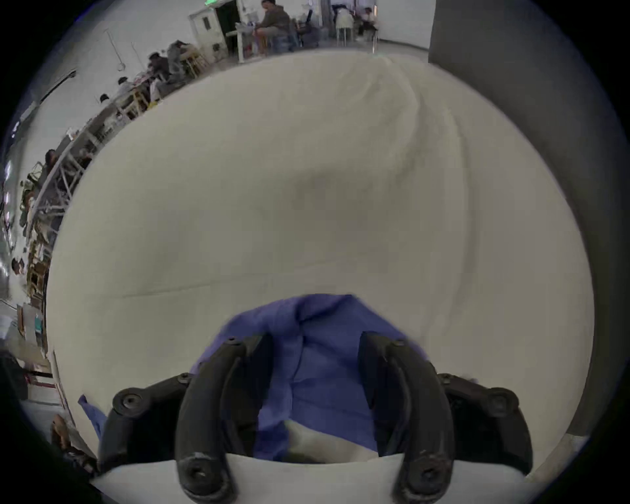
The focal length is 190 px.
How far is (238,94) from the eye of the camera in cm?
33.2
